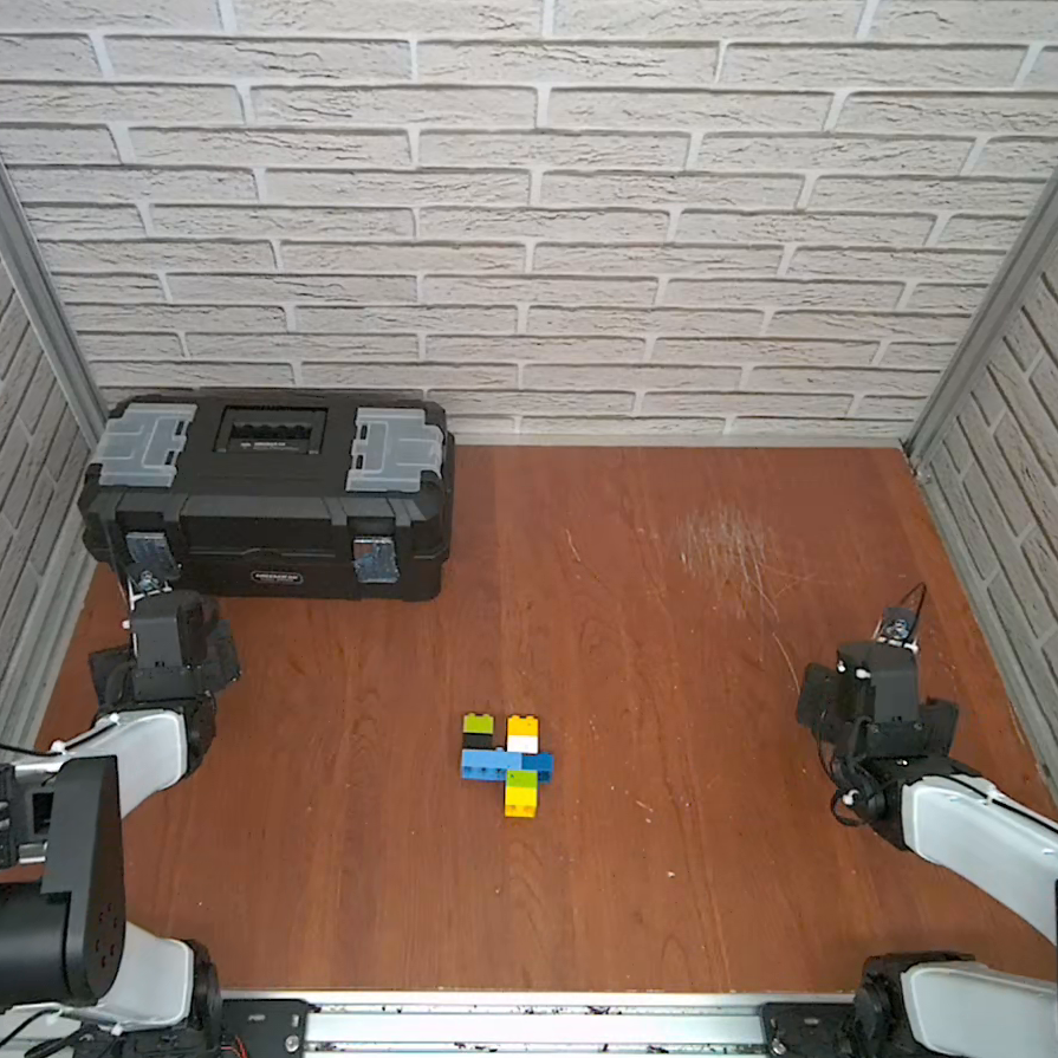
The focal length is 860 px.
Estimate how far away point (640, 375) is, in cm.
118.7
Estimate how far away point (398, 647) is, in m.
1.018
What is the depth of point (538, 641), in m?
1.031
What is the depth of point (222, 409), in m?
1.009
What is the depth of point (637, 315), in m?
1.117
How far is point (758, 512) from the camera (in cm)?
115.7
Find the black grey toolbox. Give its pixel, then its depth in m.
(187, 494), 0.921 m
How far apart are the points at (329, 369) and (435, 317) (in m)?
0.173
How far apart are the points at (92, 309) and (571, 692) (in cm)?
77.3
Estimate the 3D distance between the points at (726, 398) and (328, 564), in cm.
63.1
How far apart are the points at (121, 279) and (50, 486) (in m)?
0.289
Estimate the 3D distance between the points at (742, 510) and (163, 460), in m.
0.740
